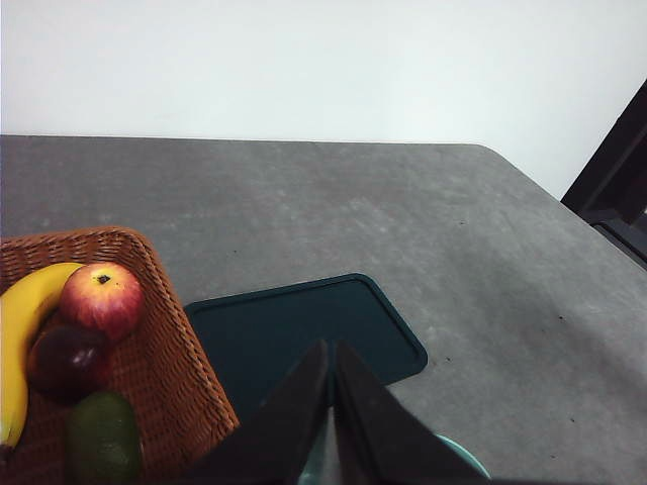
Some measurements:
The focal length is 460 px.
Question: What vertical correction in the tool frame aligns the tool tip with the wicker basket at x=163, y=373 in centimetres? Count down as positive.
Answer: 18.8

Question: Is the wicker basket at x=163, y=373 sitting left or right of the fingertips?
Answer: left

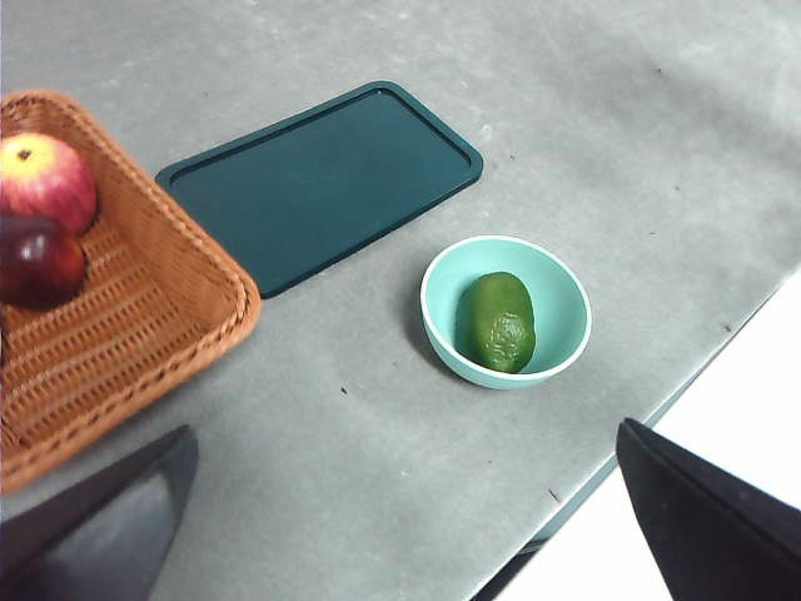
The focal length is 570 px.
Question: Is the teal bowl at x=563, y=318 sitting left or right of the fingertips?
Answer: right

